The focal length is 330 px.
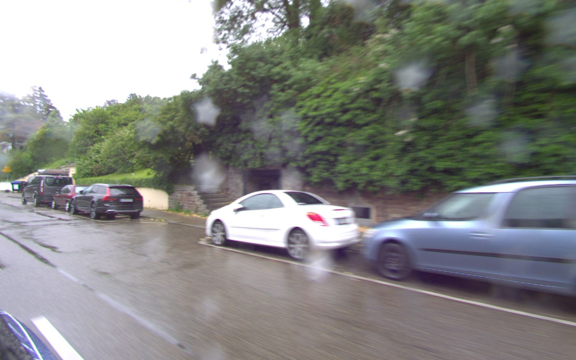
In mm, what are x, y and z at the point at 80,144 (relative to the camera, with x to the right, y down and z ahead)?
(-23896, -3933, 37862)

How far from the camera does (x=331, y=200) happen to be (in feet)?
37.8

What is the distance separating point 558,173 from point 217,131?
12122mm

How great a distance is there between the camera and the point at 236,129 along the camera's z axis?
14658mm

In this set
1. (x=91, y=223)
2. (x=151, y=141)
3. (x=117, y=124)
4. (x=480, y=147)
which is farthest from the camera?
(x=117, y=124)

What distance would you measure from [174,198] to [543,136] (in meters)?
14.9

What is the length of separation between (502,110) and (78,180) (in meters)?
29.7

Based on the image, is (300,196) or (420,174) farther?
(300,196)

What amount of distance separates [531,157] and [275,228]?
19.4ft

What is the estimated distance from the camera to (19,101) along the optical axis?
236 feet

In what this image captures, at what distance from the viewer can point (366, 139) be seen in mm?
9896

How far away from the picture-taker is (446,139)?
27.9 ft

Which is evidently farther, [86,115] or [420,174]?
[86,115]

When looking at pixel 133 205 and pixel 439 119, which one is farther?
pixel 133 205

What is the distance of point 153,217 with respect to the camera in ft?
59.7

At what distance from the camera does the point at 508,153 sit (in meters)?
7.59

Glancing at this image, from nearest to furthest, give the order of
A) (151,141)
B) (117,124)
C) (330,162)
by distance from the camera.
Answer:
(330,162), (151,141), (117,124)

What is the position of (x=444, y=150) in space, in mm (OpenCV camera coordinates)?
(4082, -737, 8527)

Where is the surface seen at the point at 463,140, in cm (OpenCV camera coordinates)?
(435, -96, 811)

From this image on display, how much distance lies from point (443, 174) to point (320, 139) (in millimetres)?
3964

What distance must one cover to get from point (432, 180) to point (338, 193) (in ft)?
9.79

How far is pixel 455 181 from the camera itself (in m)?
8.45

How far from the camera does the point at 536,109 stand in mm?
7216
